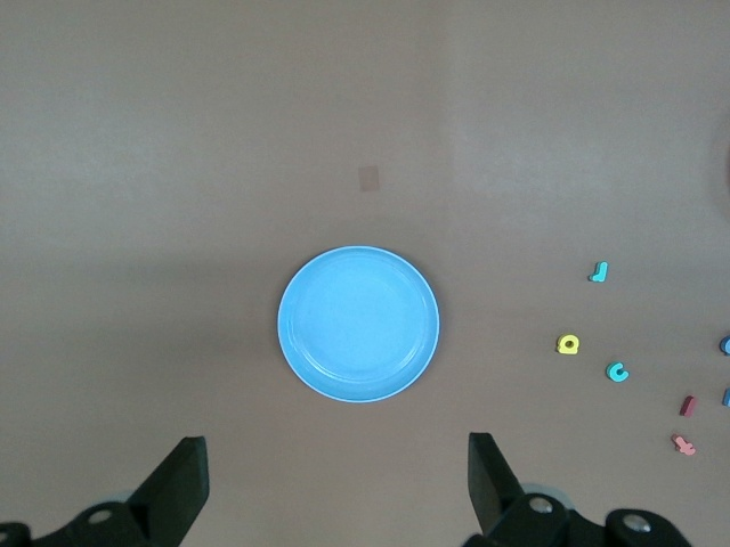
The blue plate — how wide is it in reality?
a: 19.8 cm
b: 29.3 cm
a
